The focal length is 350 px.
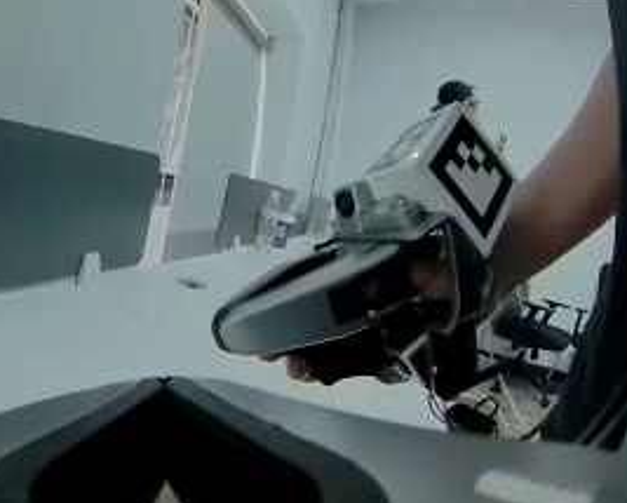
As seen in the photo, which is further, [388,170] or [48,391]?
[48,391]

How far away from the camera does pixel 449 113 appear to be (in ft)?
0.640

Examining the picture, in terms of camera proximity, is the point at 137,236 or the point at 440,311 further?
the point at 137,236

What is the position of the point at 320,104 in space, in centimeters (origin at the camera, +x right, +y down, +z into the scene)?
(9.7, -106.4, 256.2)

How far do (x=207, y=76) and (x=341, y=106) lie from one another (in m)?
2.164

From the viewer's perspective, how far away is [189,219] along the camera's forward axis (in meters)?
1.325

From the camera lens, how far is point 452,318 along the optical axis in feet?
0.664

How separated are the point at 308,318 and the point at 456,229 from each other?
8.7 centimetres

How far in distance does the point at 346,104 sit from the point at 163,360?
3183 mm

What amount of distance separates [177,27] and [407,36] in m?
2.820

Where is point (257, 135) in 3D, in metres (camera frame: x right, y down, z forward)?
(-0.274, -0.619, 1.832)

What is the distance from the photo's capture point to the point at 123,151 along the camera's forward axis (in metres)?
0.542

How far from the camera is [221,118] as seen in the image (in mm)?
1428

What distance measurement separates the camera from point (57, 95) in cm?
55.2

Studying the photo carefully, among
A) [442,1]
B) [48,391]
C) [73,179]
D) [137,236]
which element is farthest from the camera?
[442,1]

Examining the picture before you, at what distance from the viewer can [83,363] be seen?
13.37 inches

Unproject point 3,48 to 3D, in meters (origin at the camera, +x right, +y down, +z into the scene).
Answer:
(-0.518, -0.368, 0.397)

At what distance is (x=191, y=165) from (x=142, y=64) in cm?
49.0

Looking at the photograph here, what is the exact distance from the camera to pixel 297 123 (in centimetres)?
195.3

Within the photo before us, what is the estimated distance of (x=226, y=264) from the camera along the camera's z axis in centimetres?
98.0

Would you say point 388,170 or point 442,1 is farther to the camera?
point 442,1

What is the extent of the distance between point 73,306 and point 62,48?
0.549 metres

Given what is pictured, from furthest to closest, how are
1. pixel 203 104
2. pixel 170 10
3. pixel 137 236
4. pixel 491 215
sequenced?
pixel 203 104 > pixel 170 10 > pixel 137 236 > pixel 491 215
